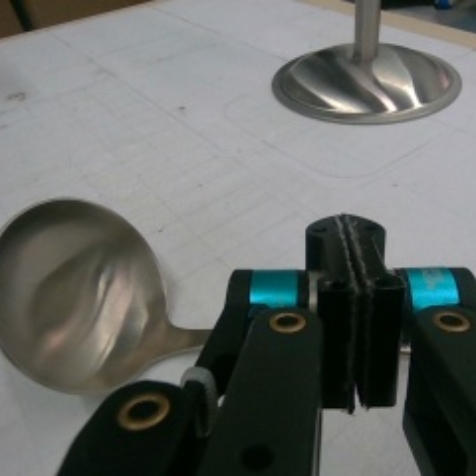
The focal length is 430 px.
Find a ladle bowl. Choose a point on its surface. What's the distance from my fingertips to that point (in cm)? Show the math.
Where the fingertips would meet: pixel (331, 262), depth ≈ 11.2 cm
Ladle bowl: pixel (80, 328), depth ≈ 15.5 cm
Forward = object depth - fingertip depth = 15.5 - 11.2 = 4.3 cm
Right of the fingertips ≈ -8.7 cm
Down from the fingertips ≈ 2.6 cm
Total distance = √(forward² + right² + down²) = √(4.3² + (-8.7)² + 2.6²) = 10.0 cm
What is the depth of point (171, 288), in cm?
19.0
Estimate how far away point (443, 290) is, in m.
0.078
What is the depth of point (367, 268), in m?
0.078
